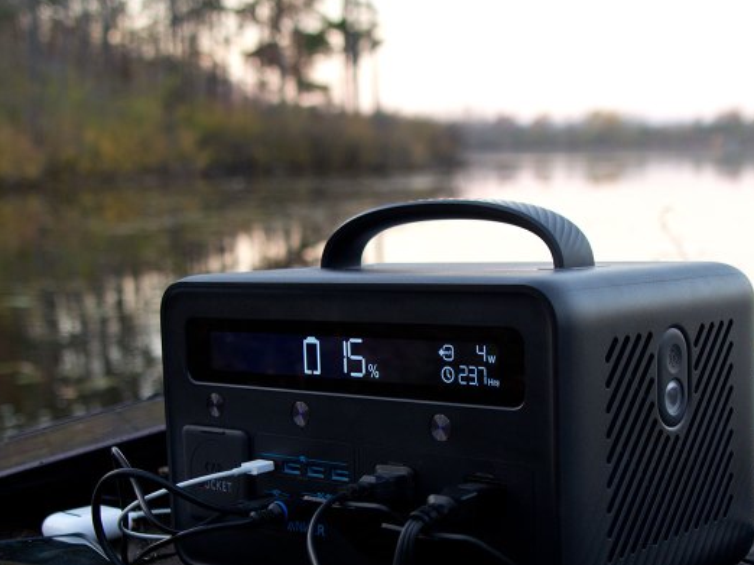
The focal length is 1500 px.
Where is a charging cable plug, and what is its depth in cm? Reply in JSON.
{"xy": [455, 500], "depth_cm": 68.4}
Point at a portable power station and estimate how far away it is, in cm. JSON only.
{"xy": [474, 408], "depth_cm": 69.7}
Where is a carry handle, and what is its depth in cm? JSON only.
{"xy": [460, 208], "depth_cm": 76.9}
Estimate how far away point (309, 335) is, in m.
0.762
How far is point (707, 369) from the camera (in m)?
0.758
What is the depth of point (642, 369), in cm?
70.6
